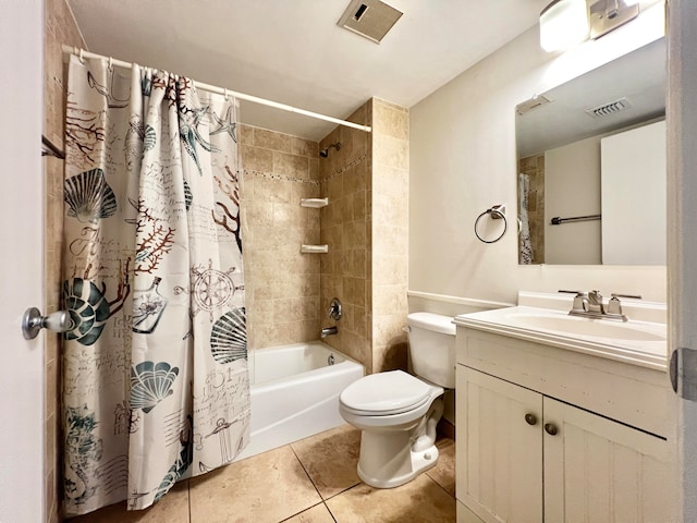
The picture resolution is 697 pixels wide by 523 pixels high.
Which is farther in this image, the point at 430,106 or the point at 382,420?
the point at 430,106

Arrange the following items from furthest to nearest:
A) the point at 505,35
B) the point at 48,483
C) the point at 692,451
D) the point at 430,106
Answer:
the point at 430,106 > the point at 505,35 > the point at 48,483 > the point at 692,451

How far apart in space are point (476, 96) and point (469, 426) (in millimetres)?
1619

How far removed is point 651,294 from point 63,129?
2.33m

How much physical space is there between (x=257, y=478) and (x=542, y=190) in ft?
6.42

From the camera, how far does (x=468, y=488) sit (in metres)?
1.03

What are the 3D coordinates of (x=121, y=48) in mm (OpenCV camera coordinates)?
(-1159, -1086, 1383)

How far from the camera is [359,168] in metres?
1.93

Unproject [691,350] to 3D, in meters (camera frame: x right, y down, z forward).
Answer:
(0.36, 0.09, 0.29)

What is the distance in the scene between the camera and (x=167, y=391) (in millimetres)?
1178

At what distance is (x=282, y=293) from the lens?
236 centimetres

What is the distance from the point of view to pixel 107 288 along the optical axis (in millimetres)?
1168

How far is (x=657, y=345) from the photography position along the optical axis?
2.19ft

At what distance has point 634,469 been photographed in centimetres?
65

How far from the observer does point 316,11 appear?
118cm

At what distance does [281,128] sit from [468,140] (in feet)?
4.87

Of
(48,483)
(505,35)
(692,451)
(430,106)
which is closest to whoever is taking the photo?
(692,451)

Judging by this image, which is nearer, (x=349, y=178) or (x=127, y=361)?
(x=127, y=361)

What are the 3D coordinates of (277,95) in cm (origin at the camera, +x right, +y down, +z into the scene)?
(-48, -111, 181)

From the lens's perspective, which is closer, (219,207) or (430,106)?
(219,207)

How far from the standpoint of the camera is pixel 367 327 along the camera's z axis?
1851 millimetres

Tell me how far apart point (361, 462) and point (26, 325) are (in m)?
1.42

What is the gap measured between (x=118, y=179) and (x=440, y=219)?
5.49 ft
